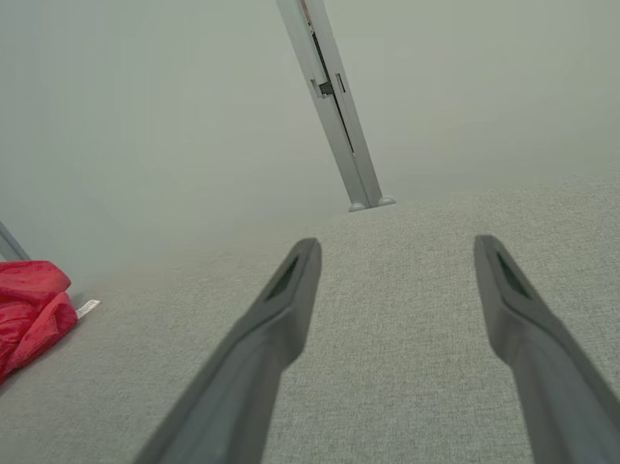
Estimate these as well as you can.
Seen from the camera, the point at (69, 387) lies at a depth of 38cm.
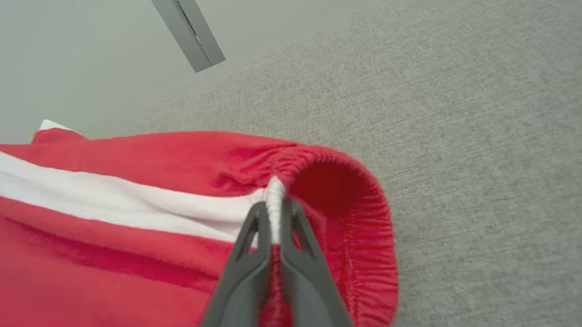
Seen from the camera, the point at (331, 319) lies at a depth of 6cm.
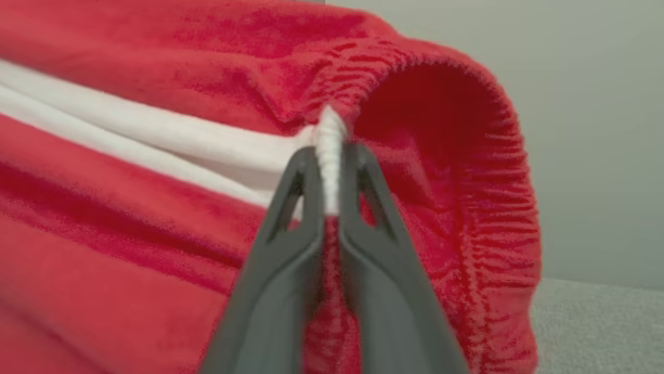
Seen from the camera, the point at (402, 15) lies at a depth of 49cm.
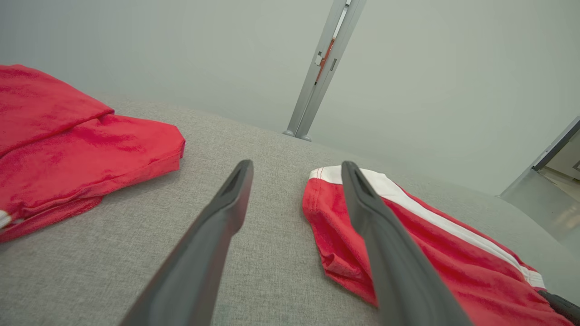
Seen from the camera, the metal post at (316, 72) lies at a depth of 65cm.
